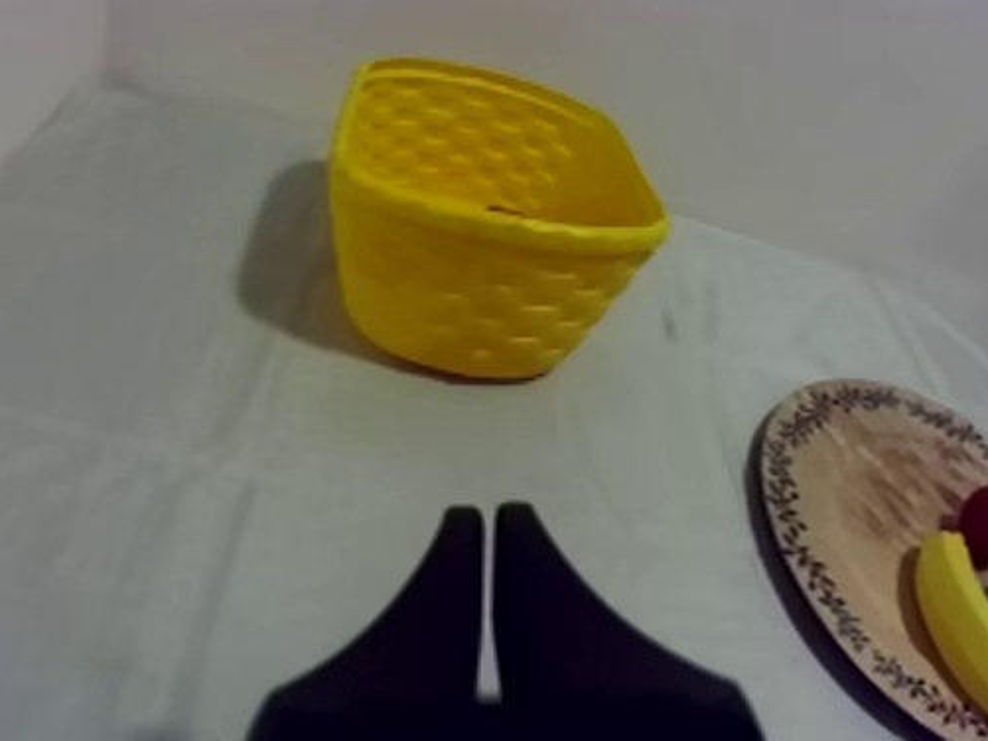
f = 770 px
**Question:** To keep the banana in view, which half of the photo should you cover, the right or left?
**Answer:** Left.

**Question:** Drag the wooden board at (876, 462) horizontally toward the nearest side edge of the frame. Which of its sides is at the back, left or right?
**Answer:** Left.

